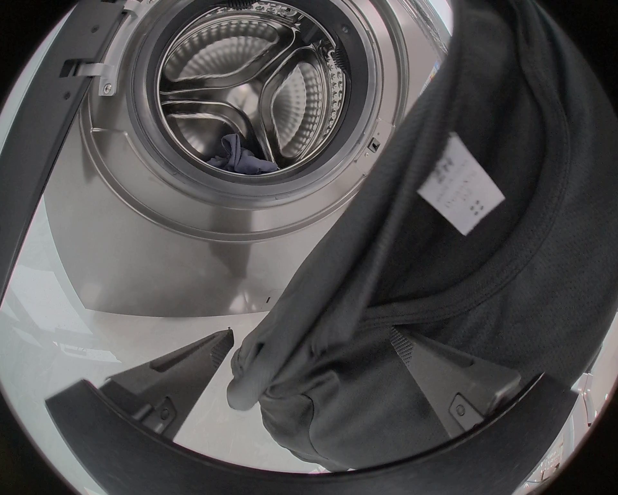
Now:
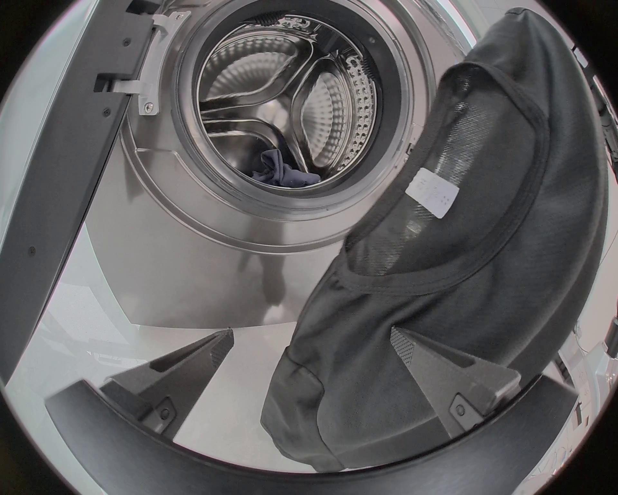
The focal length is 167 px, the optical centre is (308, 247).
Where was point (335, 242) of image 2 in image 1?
[288, 233]
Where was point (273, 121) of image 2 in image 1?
[243, 105]
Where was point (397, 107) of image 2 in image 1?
[362, 100]
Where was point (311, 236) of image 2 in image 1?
[262, 225]
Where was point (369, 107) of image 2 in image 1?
[338, 99]
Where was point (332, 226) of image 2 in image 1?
[285, 216]
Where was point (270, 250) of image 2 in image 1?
[218, 237]
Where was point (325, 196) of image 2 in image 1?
[277, 185]
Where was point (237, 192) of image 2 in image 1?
[182, 176]
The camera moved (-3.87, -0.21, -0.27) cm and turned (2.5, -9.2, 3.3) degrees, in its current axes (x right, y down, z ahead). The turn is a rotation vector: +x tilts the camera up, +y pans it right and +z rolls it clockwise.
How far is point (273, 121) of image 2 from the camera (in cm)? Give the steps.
Match in image 1: (243, 105)
Lens distortion: too large to triangulate
Depth by eye ≈ 37.1 cm
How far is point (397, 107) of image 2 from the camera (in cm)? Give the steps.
Match in image 1: (362, 100)
Lens distortion: too large to triangulate
Depth by eye ≈ 19.3 cm
